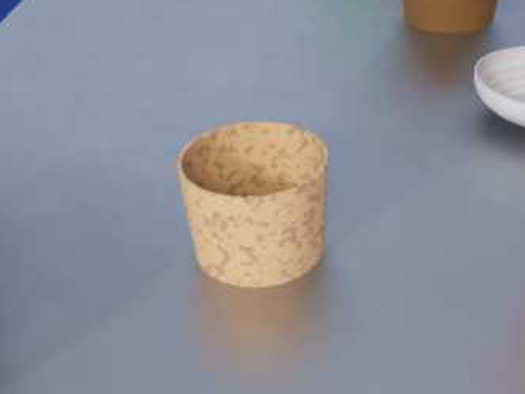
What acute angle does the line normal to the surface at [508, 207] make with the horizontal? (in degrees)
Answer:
90
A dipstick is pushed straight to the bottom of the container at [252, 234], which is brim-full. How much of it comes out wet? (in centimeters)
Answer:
4.3
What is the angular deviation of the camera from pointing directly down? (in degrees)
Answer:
56
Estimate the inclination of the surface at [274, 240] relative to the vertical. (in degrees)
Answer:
3
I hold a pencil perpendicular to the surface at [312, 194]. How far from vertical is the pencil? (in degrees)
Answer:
88
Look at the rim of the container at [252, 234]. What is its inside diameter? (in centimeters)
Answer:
6.4
